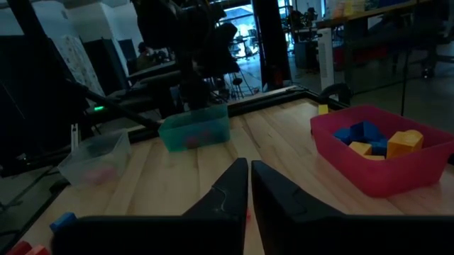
The gripper tips — how far from the yellow block near [362, 145]?
[1] 189 mm
[2] 348 mm
Answer:
2
In the end effector's frame, what is the left/right and up/down move toward the blue block near [62, 219]?
[1] 290 mm to the right, then 221 mm down
[2] 290 mm to the right, then 221 mm up
[3] 290 mm to the left, then 221 mm up
[4] 290 mm to the left, then 221 mm down
Answer:
4
sideways move needed to align with the orange block near [406, 141]?
[1] 232 mm to the right
[2] 232 mm to the left
Answer:
1
How far ahead of the fingertips is the orange block near [406, 141], measured along the gripper's pointing direction?
[1] 127 mm
[2] 292 mm
[3] 193 mm
[4] 84 mm
Answer:
3
